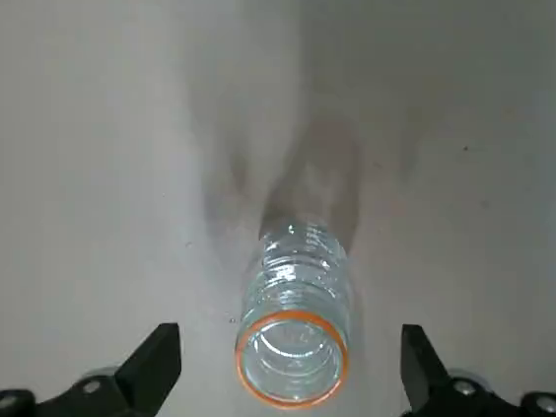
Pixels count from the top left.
In this image, is the bottle near [293, 338] narrower than 10 cm? True or false? True.
What's the depth to the bottle near [293, 338] (cm)? A rough figure will do. About 15 cm.
